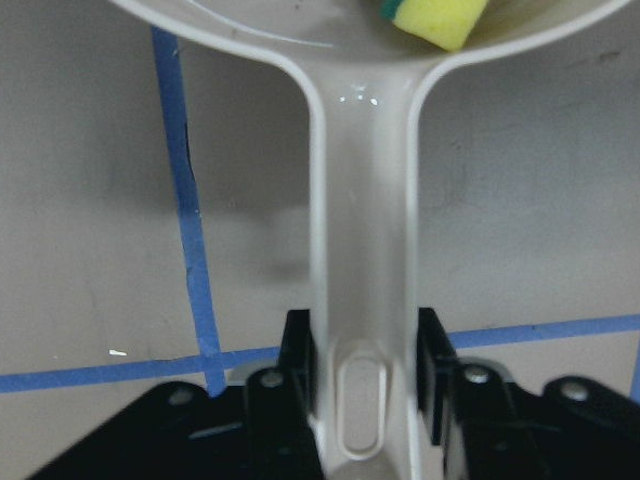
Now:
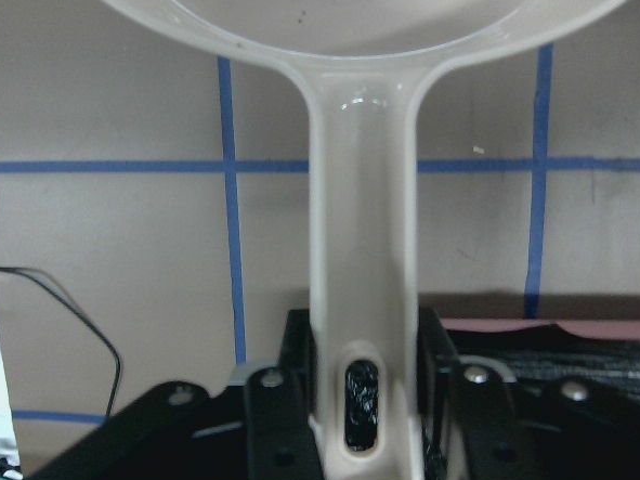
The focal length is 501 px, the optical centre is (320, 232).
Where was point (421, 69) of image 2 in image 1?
moved
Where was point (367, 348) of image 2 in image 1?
moved
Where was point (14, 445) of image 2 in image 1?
out of view
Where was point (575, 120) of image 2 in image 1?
[249, 266]
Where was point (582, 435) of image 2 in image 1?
on the gripper
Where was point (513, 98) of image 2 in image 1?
[146, 234]
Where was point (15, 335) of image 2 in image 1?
out of view
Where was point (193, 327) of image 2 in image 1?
out of view
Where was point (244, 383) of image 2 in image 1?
on the gripper
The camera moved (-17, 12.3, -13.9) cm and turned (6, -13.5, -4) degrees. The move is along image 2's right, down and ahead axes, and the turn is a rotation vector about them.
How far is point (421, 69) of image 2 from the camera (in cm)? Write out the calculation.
Same point in image 1: it moved, so can't triangulate
Estimated depth ~ 15.1 cm
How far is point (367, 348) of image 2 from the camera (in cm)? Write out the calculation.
Same point in image 1: it moved, so can't triangulate
Estimated depth ~ 15.2 cm
